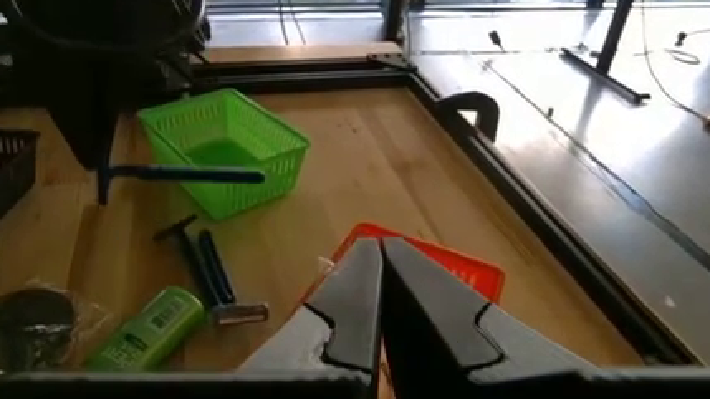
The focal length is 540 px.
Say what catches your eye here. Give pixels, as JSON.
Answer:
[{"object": "orange bin", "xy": [470, 274]}, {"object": "razor", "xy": [194, 173]}]

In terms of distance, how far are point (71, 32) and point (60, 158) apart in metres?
0.315

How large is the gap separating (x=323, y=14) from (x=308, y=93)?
2931 millimetres

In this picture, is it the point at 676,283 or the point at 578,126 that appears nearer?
the point at 676,283

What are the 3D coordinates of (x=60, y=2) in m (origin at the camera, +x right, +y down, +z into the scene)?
(-0.159, -0.106, 0.274)

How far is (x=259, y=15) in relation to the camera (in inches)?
130.75

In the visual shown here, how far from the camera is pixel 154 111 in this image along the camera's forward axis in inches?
20.94

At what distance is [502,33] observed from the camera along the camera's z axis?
11.791 ft

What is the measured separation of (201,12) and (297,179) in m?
0.274

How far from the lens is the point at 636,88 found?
10.061 ft

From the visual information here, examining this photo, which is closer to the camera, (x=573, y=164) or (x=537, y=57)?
(x=573, y=164)

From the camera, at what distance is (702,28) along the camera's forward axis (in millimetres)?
4027

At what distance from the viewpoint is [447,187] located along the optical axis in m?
0.564

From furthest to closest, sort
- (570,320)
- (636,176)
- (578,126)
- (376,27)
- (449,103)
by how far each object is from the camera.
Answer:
(376,27) > (578,126) > (636,176) > (449,103) > (570,320)

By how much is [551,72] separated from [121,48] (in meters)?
3.277

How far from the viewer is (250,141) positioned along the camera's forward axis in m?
0.571

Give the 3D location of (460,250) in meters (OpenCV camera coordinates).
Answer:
(0.093, 0.045, 0.481)

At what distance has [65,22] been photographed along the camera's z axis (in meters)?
0.277
